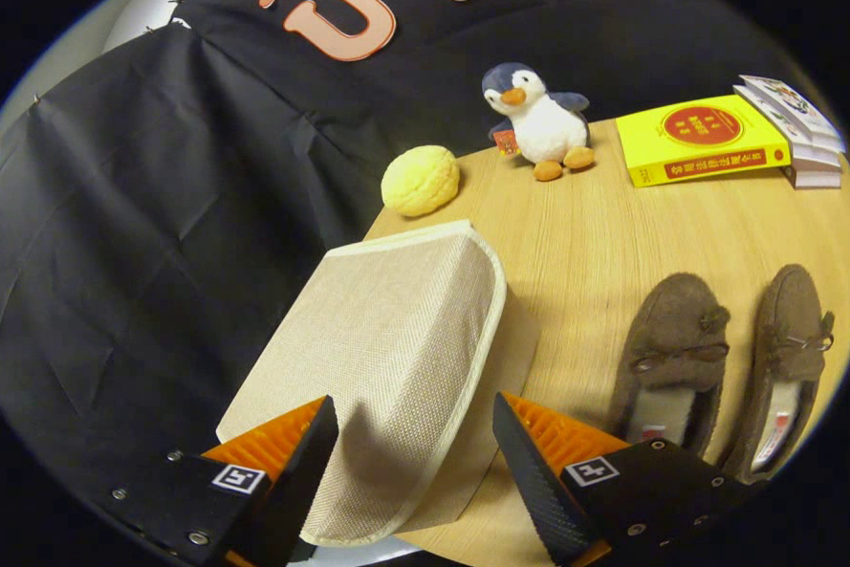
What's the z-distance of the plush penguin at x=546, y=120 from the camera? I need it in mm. It's 408 mm away.
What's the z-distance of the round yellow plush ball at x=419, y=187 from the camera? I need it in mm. It's 561 mm away.
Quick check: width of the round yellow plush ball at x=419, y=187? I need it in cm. 15.5 cm
